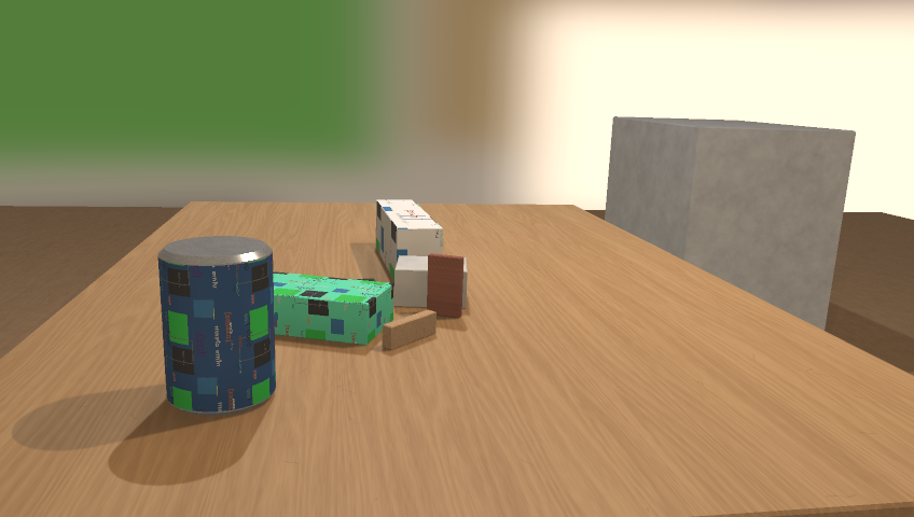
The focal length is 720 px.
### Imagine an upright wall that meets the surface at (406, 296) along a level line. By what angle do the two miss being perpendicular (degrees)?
90

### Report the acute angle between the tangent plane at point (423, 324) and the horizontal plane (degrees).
90

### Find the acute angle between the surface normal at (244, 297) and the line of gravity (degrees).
90

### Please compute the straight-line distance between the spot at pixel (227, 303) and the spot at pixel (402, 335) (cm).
19.2

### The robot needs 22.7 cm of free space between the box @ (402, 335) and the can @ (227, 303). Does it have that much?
no

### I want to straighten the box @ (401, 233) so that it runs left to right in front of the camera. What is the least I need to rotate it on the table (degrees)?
77

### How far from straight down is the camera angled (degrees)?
77

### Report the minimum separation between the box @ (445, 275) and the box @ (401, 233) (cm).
9.8

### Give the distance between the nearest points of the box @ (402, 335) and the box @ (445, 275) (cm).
4.8

